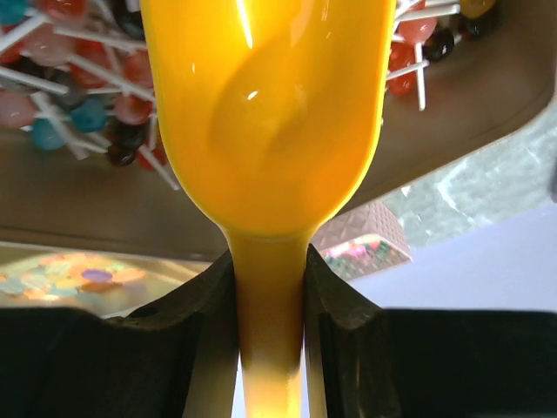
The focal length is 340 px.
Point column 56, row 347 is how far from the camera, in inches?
1.3 in
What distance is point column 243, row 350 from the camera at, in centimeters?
11.4 cm
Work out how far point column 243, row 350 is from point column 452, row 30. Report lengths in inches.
6.5 in
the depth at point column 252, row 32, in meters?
0.098 m
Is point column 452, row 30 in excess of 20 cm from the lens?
no
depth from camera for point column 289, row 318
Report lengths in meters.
0.110 m
